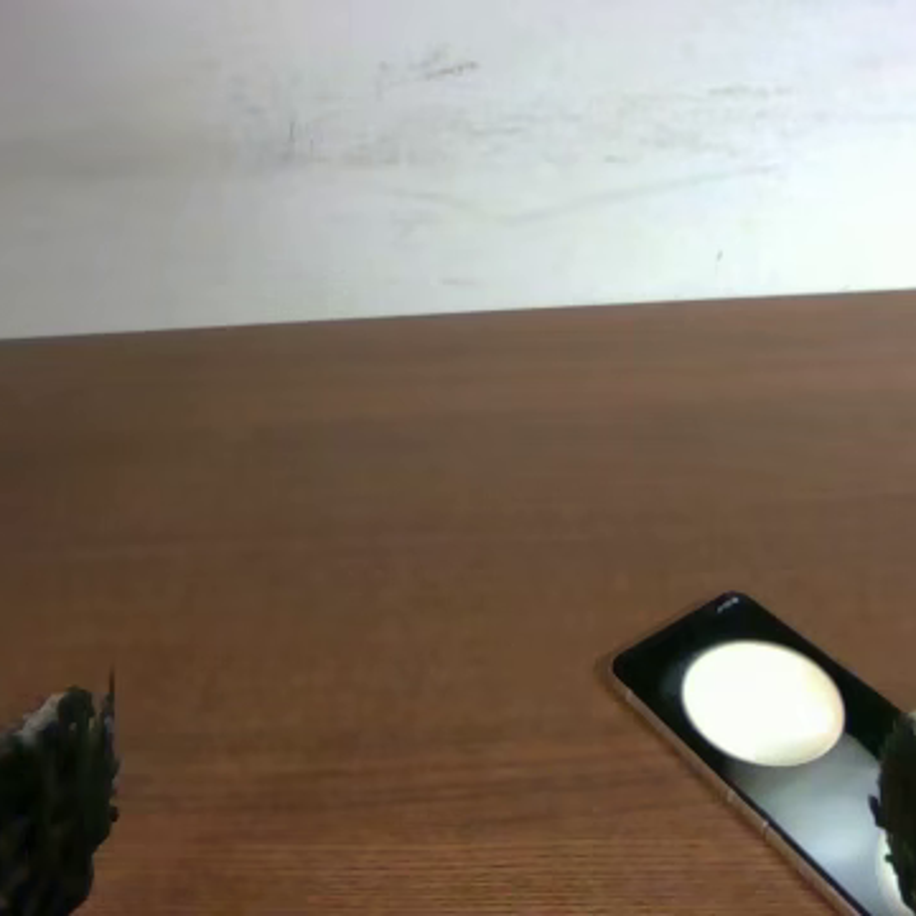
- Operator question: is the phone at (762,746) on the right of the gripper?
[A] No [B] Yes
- B
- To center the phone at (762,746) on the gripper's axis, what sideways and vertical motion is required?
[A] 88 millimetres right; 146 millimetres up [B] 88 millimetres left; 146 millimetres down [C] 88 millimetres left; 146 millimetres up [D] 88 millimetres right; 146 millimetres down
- D
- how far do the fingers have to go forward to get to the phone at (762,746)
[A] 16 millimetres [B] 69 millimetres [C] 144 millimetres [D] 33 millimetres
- C
